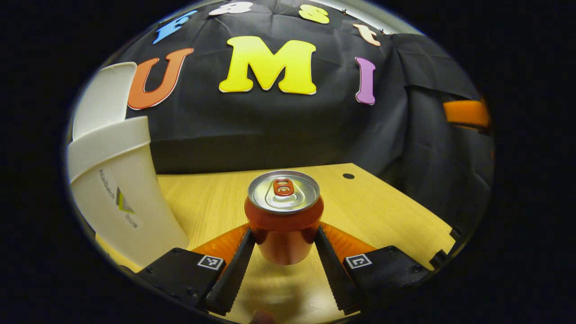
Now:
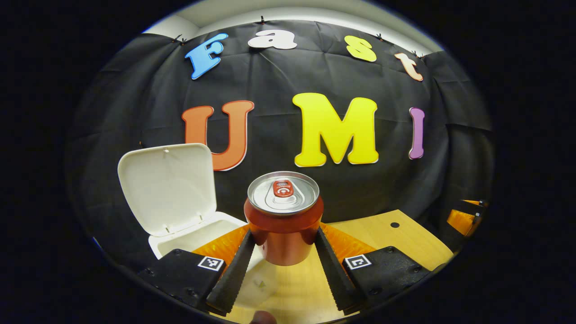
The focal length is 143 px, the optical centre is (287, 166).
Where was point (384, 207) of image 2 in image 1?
[334, 156]
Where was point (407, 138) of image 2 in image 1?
[352, 80]
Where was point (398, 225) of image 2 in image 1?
[352, 176]
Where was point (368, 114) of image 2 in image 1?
[305, 52]
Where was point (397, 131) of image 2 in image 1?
[340, 72]
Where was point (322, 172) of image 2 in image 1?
[249, 98]
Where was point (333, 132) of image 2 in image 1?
[263, 63]
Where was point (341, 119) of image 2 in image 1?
[273, 53]
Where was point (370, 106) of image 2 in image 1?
[307, 47]
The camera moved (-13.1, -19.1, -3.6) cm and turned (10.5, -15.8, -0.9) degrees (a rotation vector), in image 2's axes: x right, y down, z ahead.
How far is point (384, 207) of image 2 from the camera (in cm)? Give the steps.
Same point in image 1: (334, 156)
Lens distortion: too large to triangulate
Depth by eye ≈ 59.5 cm
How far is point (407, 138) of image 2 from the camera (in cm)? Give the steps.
Same point in image 1: (352, 80)
Lens distortion: too large to triangulate
Depth by eye ≈ 48.3 cm
